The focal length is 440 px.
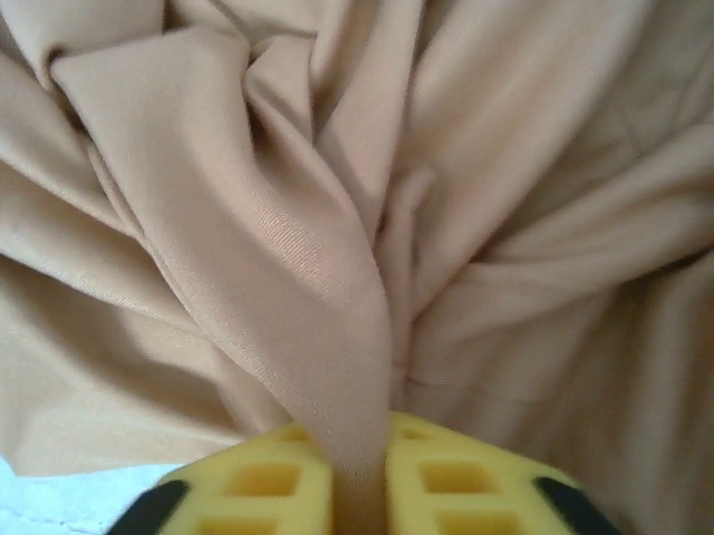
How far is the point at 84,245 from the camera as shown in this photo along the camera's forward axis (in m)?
0.10

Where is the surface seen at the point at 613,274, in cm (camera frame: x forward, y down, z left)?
(10.2, 0.1, -6.1)

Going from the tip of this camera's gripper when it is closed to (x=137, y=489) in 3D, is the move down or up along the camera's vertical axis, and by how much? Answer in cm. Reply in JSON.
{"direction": "down", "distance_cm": 4.6}

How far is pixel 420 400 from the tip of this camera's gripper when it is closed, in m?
0.03

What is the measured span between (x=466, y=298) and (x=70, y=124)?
106 millimetres

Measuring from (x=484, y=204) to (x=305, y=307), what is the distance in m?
0.05

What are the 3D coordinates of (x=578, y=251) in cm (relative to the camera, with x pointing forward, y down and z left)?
(10.3, -0.4, -5.3)

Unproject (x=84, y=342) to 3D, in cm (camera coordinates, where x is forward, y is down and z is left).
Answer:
(12.2, 2.1, 7.5)

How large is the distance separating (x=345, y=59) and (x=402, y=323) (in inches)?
2.46

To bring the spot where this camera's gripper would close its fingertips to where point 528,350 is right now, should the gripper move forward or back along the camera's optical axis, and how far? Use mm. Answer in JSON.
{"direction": "forward", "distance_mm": 20}

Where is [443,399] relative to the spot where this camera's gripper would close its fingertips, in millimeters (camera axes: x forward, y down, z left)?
(22, -1, -22)

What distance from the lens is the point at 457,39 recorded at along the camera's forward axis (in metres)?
0.09

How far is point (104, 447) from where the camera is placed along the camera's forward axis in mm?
134

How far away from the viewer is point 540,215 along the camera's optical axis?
10.9 cm

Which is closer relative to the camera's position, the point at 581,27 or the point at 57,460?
the point at 581,27

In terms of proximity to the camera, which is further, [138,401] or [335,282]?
[138,401]

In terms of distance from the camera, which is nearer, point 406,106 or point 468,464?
point 468,464

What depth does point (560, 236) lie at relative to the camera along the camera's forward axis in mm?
103

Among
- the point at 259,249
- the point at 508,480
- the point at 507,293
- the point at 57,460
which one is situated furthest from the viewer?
the point at 57,460

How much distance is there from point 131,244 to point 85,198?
0.01 meters

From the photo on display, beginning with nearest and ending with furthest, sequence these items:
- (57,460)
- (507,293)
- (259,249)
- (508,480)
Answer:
1. (508,480)
2. (259,249)
3. (507,293)
4. (57,460)

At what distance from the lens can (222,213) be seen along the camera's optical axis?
0.09 metres

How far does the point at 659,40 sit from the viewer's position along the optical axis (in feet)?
0.33

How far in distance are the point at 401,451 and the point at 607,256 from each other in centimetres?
6.8

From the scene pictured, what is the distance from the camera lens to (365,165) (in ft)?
0.32

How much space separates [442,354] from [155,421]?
80mm

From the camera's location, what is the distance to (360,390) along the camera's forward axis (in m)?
0.08
